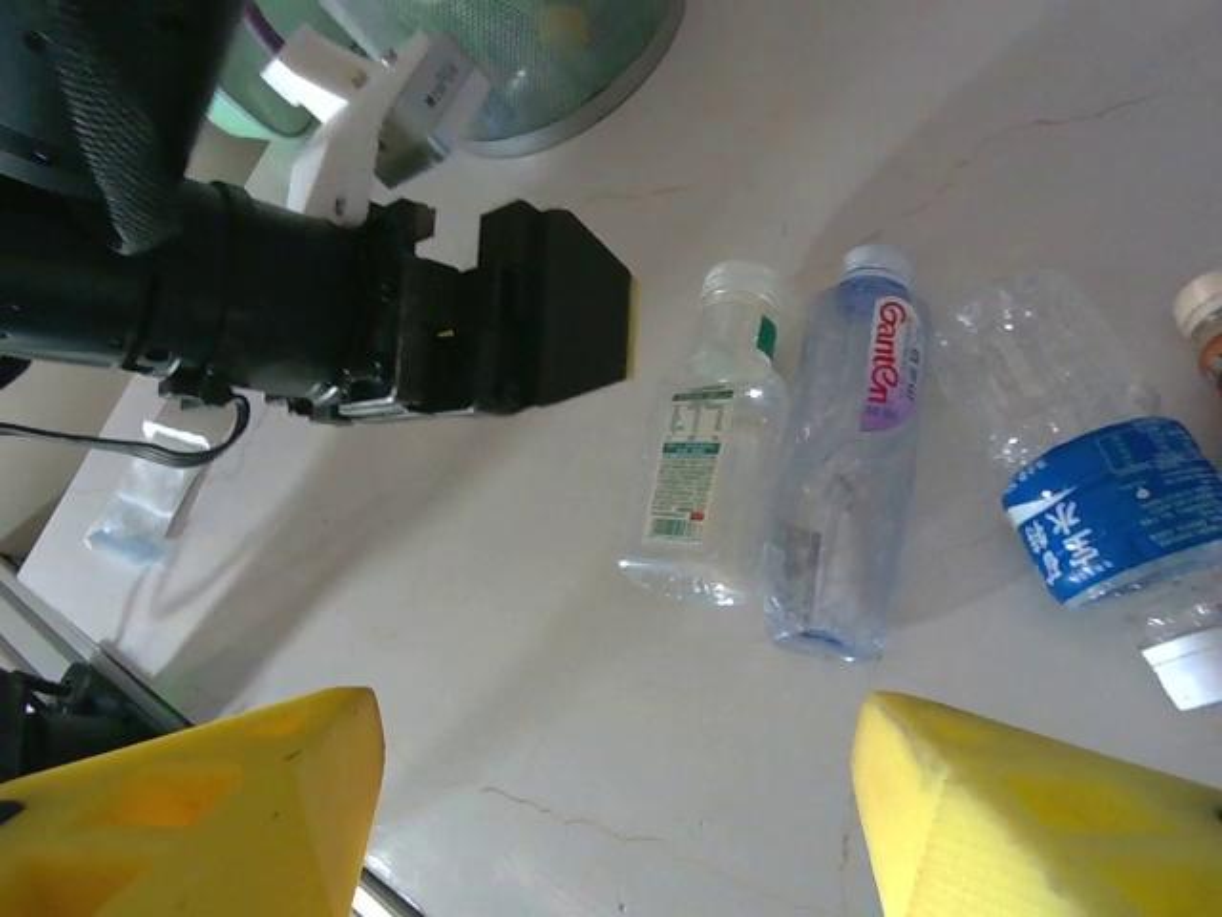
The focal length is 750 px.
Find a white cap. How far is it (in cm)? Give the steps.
Position in the image: (867, 258)
Endpoints: (844, 259), (912, 267)
Span in pixels = √((912 - 844)² + (267 - 259)²) = 68 px
Physical span ≈ 3.0 cm
Depth = focal length × physical span / span in pixels = 750 × 3.0 / 68 = 33.1 cm
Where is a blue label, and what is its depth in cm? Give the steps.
Position in the image: (1121, 497)
Endpoints: (1088, 434), (1142, 564)
Span in pixels = √((1142 - 1088)² + (564 - 434)²) = 141 px
Physical span ≈ 4.5 cm
Depth = focal length × physical span / span in pixels = 750 × 4.5 / 141 = 23.9 cm
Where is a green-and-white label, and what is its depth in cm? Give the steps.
Position in the image: (697, 425)
Endpoints: (661, 458), (715, 470)
Span in pixels = √((715 - 661)² + (470 - 458)²) = 55 px
Physical span ≈ 2.5 cm
Depth = focal length × physical span / span in pixels = 750 × 2.5 / 55 = 34.1 cm
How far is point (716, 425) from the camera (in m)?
0.320
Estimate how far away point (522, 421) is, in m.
0.445
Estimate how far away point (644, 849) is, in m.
0.325
